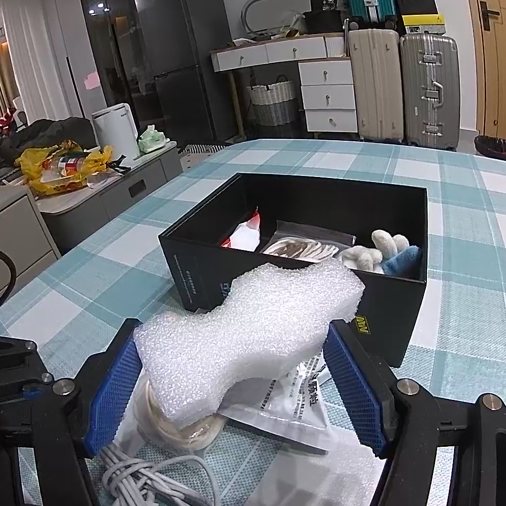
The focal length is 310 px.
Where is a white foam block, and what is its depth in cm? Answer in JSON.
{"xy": [272, 320], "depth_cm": 10.8}
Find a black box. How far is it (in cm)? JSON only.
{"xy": [204, 270], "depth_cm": 21.4}
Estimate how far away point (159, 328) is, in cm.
10.8
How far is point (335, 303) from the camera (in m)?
0.115
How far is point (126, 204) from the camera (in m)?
1.018
